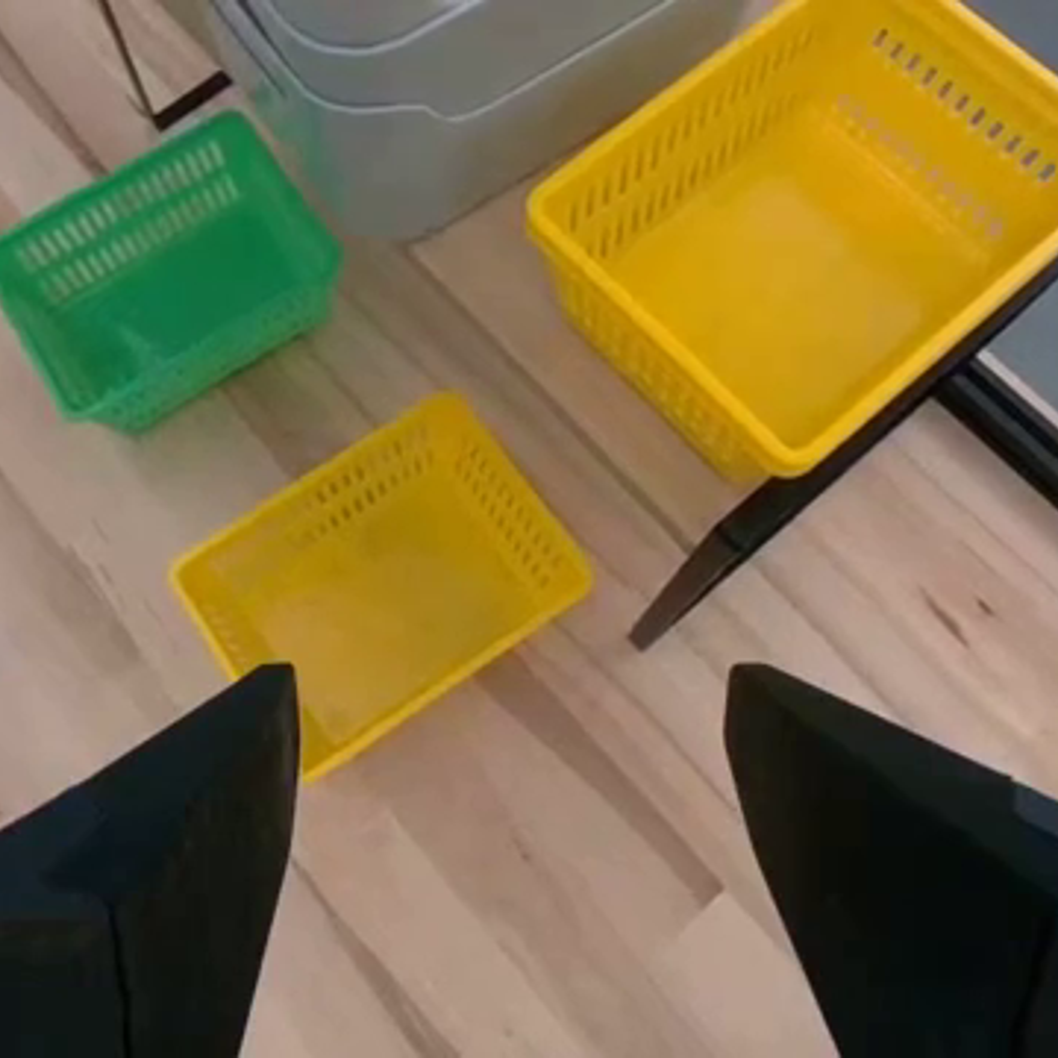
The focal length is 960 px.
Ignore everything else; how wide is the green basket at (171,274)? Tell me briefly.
The green basket at (171,274): about 15.6 cm.
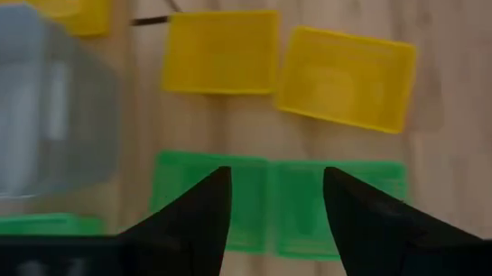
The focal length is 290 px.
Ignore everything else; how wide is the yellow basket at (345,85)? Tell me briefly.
The yellow basket at (345,85): about 15.9 cm.
